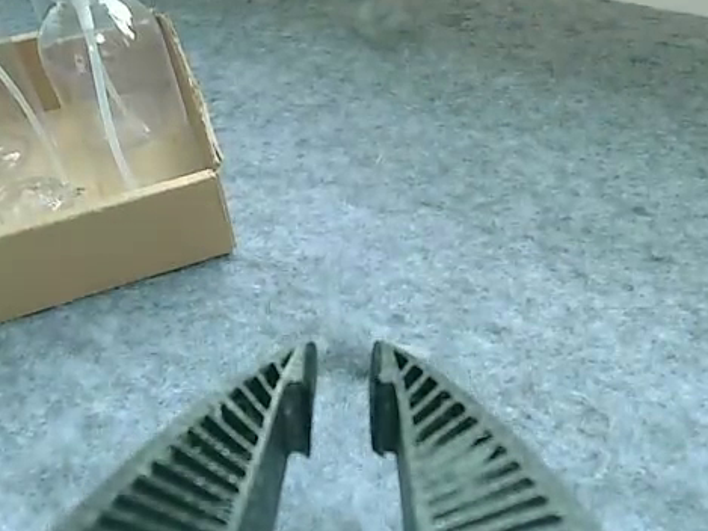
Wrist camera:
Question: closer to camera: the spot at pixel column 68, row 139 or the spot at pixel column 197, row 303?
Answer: The spot at pixel column 197, row 303.

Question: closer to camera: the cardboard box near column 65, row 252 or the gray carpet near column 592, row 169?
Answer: The cardboard box.

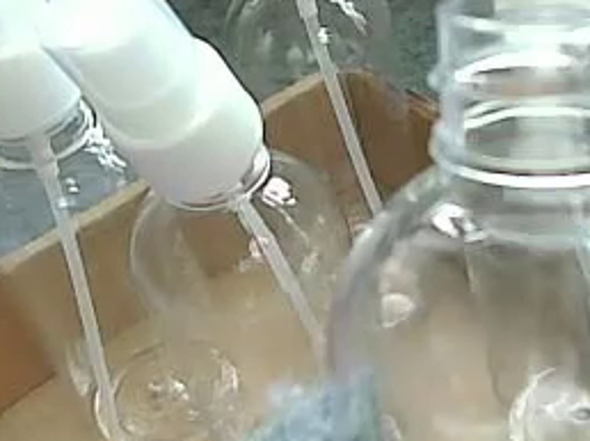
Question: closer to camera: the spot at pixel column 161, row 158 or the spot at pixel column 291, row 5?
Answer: The spot at pixel column 161, row 158.

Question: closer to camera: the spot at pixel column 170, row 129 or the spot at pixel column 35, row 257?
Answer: The spot at pixel column 170, row 129.

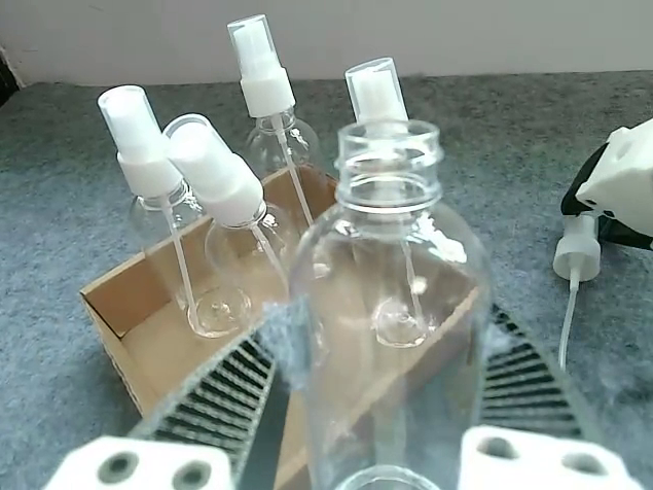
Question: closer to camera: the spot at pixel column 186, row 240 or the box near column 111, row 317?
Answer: The spot at pixel column 186, row 240.

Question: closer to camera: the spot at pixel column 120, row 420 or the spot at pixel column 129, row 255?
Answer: The spot at pixel column 120, row 420.

